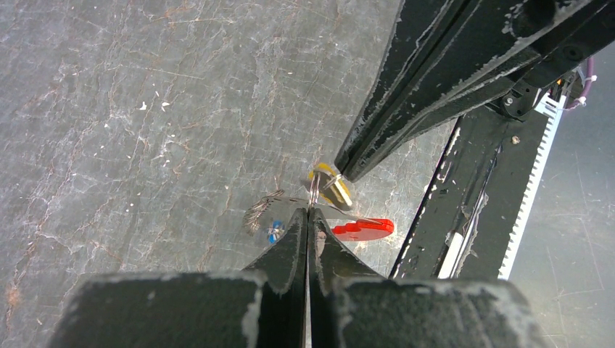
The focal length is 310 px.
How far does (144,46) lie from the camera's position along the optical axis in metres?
0.391

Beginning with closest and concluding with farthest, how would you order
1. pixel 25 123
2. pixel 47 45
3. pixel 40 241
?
pixel 40 241
pixel 25 123
pixel 47 45

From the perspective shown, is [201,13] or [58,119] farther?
[201,13]

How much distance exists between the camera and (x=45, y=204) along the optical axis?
1.086ft

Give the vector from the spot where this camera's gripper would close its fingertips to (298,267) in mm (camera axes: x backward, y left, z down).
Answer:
(66, 2, 6)

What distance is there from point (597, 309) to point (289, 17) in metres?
0.534

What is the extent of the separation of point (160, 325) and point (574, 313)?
19.43 inches

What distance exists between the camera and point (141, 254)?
0.330m

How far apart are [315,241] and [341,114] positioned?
316 mm

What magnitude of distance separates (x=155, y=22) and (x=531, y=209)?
0.541 metres

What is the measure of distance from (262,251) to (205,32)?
0.290 m

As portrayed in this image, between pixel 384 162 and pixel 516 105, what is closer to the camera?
pixel 384 162

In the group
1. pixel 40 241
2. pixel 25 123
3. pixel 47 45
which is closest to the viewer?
pixel 40 241

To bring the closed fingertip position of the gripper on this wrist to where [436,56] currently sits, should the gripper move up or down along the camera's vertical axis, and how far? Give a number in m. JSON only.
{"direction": "up", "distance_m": 0.052}

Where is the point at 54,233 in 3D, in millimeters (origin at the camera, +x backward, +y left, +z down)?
(-325, 271, 61)

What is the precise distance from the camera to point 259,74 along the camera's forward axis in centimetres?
40.1

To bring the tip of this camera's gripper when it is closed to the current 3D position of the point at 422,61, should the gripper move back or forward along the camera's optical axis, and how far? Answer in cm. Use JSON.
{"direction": "back", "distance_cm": 5.8}

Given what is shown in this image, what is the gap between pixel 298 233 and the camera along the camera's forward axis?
0.366 feet

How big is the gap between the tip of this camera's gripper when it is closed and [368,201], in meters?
0.237

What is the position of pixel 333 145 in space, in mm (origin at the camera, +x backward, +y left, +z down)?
(-389, -26, -37)

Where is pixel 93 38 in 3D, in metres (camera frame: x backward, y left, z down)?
(-0.385, 0.271, -0.169)

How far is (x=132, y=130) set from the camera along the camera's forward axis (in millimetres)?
362

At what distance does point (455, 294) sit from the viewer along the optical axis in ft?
0.106

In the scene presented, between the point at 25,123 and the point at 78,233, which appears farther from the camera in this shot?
the point at 25,123

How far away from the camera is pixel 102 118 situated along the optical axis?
361 millimetres

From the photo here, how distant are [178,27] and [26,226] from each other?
286 millimetres

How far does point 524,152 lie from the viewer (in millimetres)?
418
